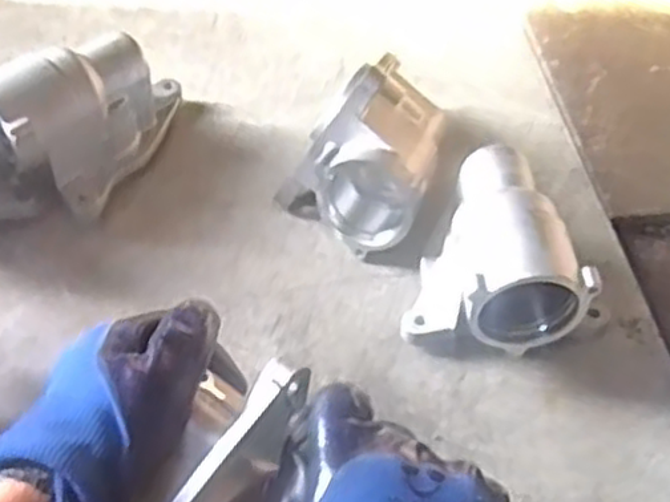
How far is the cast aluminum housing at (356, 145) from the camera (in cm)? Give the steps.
Opposite edges: (392, 56), (295, 217)
Real span ≈ 14.2 cm
Span in pixels = √((392 − 295)² + (217 − 56)²) = 188 px
Focal length ≈ 870 px
Depth = focal length × real span / span in pixels = 870 × 14.2 / 188 = 65.7 cm
